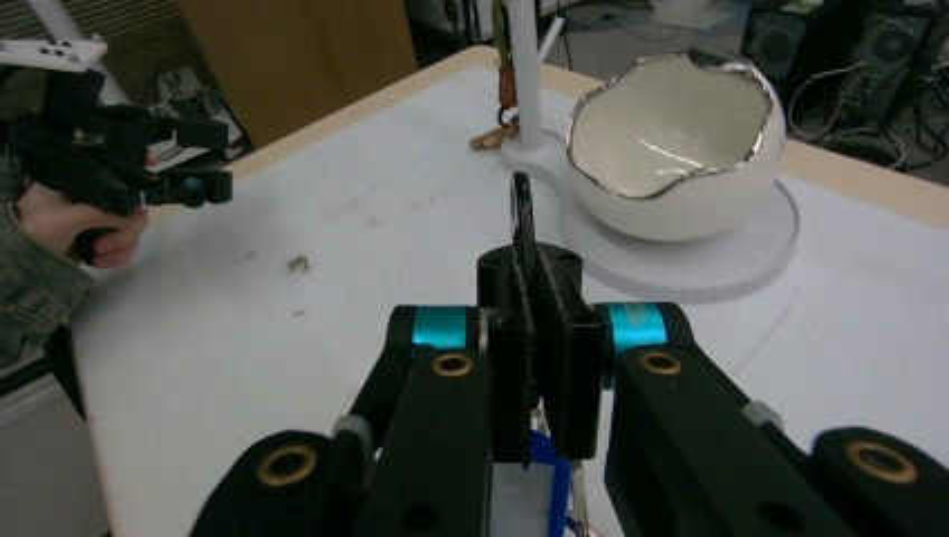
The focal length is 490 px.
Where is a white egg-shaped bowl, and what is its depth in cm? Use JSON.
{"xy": [674, 146], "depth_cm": 36.1}
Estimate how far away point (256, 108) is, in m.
1.740
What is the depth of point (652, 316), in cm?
8.5
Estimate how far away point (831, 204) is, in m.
0.359
